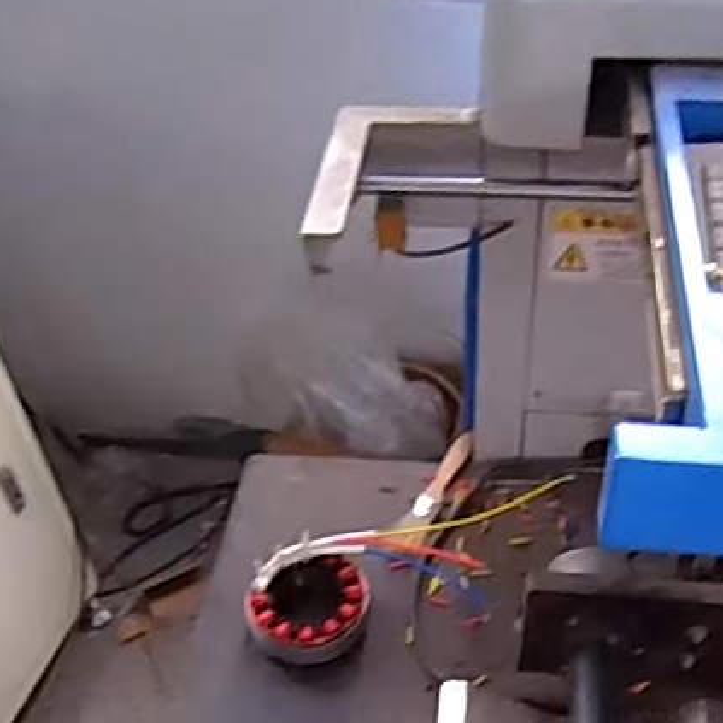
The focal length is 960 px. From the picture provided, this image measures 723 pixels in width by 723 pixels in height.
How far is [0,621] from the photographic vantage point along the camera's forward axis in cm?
140.6

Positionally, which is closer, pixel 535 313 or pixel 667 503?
pixel 667 503

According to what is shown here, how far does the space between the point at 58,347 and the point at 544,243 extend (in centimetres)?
154.8

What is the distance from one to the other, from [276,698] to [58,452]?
1432mm

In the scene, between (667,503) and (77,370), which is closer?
(667,503)

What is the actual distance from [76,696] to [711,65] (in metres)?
1.410

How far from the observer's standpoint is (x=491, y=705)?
0.585 metres

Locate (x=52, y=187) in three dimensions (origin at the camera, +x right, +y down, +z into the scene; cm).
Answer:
(-57.0, -31.1, 187.8)

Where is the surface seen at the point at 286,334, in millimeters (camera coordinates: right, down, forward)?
(-117, -37, 1553)

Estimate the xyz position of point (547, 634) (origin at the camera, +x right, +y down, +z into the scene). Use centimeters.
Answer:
(11.7, 17.2, 57.8)

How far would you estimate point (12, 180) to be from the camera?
183.7cm

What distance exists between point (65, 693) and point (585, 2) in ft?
4.582

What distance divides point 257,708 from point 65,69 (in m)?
1.410

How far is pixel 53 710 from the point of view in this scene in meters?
1.527

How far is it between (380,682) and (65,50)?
142.6 cm

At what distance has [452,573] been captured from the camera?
735 mm

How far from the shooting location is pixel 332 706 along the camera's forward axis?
65.8cm

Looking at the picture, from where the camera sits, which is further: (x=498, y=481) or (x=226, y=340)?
(x=226, y=340)

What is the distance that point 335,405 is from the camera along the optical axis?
60.65 inches

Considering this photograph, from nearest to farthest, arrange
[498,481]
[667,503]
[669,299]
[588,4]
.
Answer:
[667,503] < [669,299] < [588,4] < [498,481]

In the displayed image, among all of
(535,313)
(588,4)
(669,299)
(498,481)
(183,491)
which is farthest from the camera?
(183,491)

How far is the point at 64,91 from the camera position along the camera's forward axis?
1.801m

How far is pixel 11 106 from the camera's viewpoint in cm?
177.0
